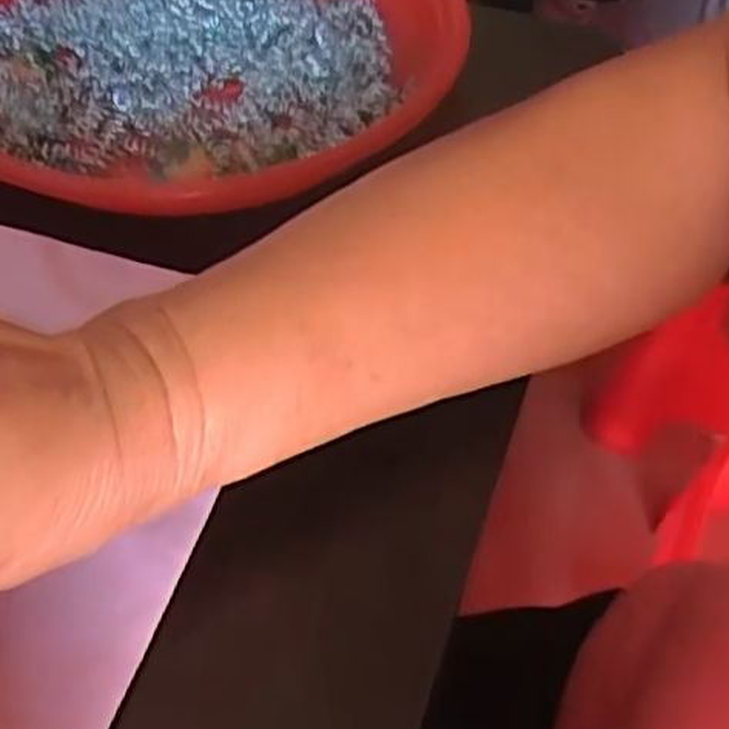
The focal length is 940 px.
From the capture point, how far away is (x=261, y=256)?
0.262 metres

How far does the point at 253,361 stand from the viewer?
0.239 m

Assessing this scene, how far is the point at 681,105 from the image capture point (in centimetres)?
27.3

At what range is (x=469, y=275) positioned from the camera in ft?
0.856

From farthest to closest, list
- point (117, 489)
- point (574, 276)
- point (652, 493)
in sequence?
point (652, 493) > point (574, 276) > point (117, 489)

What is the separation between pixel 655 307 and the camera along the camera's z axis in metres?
0.292

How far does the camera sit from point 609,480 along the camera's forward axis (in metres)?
1.116

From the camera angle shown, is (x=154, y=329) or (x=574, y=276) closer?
(x=154, y=329)

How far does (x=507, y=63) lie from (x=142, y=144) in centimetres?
20.6

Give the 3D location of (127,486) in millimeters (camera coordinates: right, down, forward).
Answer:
(-55, 28, 221)

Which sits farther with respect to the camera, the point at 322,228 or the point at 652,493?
the point at 652,493

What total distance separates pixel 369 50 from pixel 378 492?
21.3cm

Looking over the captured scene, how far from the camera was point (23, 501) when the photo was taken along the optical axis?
0.198m

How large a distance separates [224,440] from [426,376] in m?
0.064

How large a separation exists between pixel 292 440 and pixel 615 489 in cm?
93.0

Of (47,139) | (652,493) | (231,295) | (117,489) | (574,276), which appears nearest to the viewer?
(117,489)

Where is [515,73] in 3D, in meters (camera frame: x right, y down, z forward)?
(0.079, -0.152, 0.487)

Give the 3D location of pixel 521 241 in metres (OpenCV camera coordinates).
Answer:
(0.044, -0.035, 0.266)

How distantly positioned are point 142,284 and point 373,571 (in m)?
0.131

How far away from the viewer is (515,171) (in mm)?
270

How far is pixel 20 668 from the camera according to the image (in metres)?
0.255

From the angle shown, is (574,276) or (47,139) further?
(47,139)

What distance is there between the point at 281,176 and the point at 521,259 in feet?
0.392
